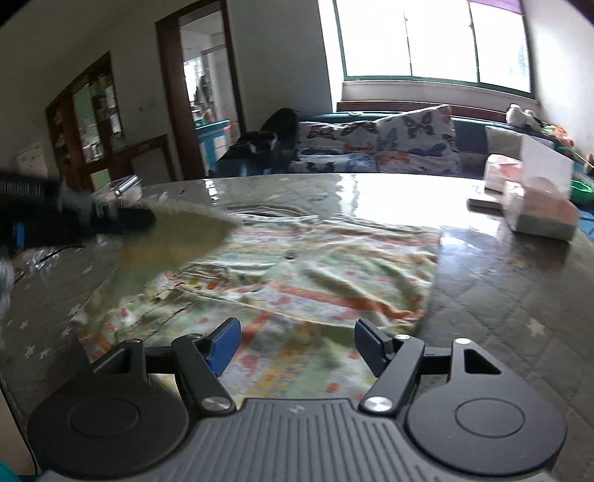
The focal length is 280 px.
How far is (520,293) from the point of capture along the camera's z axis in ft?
0.708

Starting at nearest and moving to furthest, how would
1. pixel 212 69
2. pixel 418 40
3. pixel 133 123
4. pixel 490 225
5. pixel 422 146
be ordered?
pixel 490 225 → pixel 422 146 → pixel 418 40 → pixel 133 123 → pixel 212 69

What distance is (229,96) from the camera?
3833mm

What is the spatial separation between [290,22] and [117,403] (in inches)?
94.70

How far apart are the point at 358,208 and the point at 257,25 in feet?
7.246

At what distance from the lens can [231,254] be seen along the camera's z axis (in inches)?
13.96

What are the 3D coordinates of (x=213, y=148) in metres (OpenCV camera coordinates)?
(-1.100, -1.443, 3.327)

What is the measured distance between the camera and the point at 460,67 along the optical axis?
1.844m

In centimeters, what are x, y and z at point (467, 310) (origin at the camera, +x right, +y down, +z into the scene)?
(15.6, 4.8, 21.6)

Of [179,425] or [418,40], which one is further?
[418,40]

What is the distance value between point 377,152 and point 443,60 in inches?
58.97

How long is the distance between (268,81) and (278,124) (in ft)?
1.555

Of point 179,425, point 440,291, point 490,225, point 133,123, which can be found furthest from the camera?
point 133,123

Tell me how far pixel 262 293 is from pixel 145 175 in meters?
3.182

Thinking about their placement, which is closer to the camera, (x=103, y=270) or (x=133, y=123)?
(x=103, y=270)

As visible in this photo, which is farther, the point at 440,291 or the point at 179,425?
the point at 440,291

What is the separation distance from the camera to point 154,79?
2111 millimetres

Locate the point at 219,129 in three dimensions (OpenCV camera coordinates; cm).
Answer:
(-103.4, -171.8, 330.3)

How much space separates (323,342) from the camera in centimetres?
20.3

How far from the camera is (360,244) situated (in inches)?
12.77

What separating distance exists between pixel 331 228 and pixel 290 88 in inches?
79.16

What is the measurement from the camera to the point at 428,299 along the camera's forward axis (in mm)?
238

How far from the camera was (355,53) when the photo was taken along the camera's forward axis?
2.140 meters
